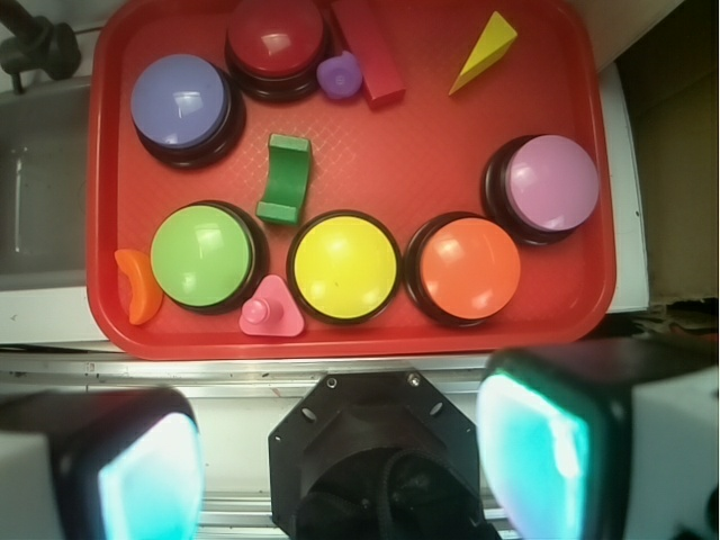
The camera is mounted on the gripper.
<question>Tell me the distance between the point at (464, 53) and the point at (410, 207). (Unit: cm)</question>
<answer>14.1 centimeters</answer>
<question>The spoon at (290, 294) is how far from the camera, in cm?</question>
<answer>Not in frame</answer>
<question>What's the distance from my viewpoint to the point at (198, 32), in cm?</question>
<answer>29.5 centimeters</answer>
